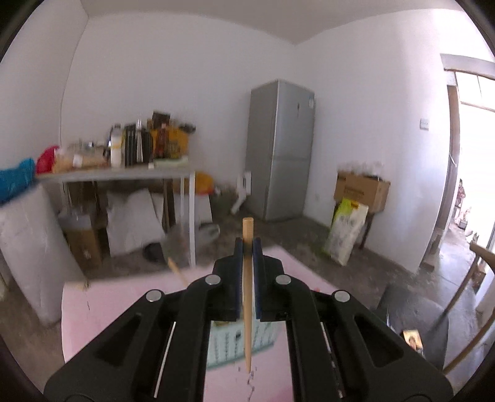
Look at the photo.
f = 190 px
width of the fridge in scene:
3 ft
